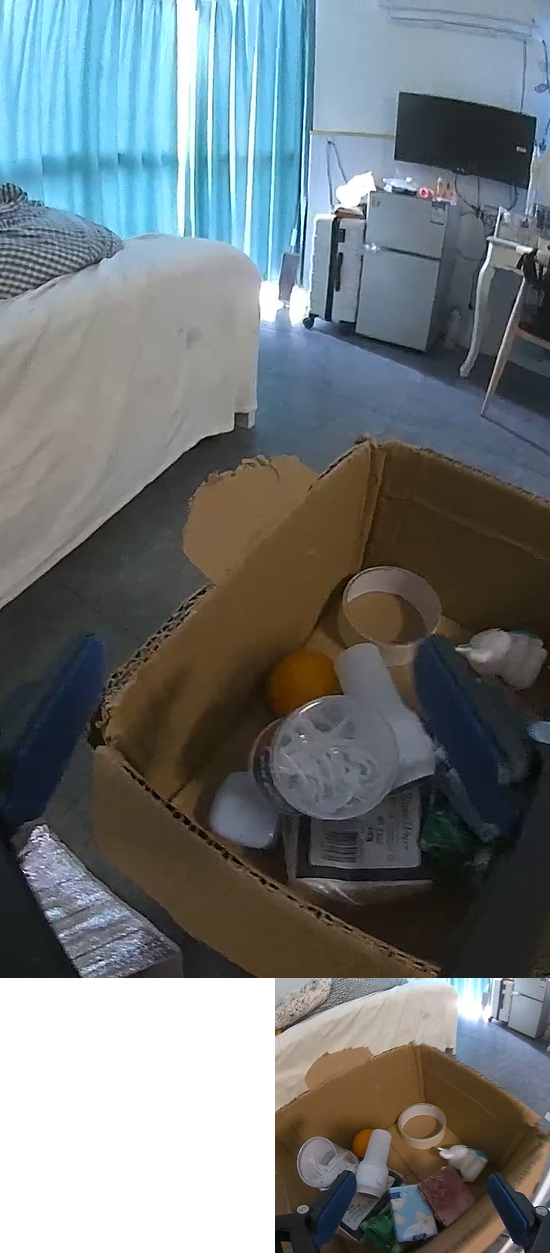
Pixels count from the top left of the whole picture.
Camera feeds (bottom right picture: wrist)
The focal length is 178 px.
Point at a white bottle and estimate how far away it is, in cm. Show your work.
Location: (375, 1163)
Edges: (360, 1162), (387, 1164)
Size in pixels = sqrt((387 - 360)^2 + (1164 - 1162)^2) = 27 px
Actual size: about 3.6 cm
Depth = focal length * actual size / size in pixels = 178 * 3.6 / 27 = 23.7 cm
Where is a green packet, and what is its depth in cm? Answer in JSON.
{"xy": [380, 1232], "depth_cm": 18.8}
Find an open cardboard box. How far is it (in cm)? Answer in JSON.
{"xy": [466, 1090], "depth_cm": 23.2}
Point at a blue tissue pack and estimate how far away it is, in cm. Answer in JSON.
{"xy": [413, 1212], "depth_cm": 20.2}
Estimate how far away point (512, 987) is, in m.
1.422
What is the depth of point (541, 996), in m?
1.225
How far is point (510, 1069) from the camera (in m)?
1.263
